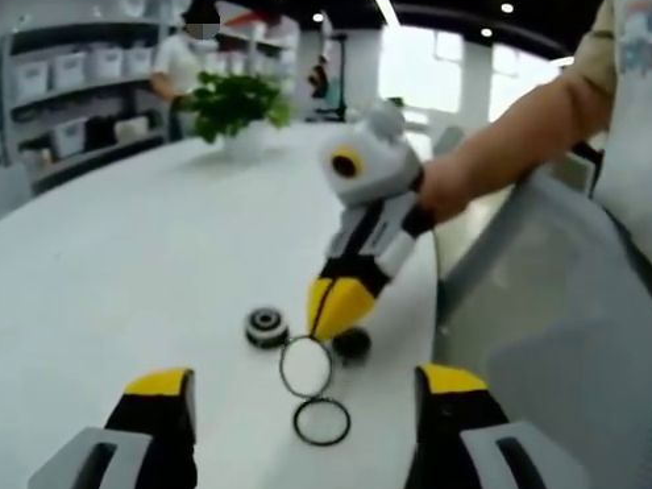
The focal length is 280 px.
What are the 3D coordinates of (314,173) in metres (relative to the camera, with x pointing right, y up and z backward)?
(-0.030, 0.190, -0.734)

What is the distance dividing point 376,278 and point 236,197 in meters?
0.458

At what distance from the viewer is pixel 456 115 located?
4316 millimetres

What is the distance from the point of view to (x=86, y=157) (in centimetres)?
143.9

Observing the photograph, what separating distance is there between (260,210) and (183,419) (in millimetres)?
470

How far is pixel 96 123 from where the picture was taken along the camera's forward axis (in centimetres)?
151.1

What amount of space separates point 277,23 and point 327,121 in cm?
286.1

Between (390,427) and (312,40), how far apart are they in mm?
5562

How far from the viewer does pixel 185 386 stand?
0.085m

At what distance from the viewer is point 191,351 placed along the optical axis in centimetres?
23.6

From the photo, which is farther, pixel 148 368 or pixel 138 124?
pixel 138 124

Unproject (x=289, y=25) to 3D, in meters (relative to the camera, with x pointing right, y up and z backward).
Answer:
(-0.502, 3.551, -3.510)

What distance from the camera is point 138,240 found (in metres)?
0.401

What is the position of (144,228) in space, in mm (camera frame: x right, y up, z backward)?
(-332, 29, -437)

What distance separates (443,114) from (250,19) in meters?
3.566

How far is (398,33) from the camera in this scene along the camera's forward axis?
3.981 meters

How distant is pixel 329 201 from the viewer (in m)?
0.571

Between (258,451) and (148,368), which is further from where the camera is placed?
(148,368)

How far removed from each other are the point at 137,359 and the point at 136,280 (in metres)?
0.141

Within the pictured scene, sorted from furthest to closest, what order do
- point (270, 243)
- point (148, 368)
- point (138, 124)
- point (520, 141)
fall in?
point (138, 124), point (270, 243), point (520, 141), point (148, 368)

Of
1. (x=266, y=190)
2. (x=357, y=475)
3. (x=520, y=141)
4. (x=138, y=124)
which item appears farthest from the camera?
(x=138, y=124)

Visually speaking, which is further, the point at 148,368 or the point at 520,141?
the point at 520,141

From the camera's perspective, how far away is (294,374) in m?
0.229
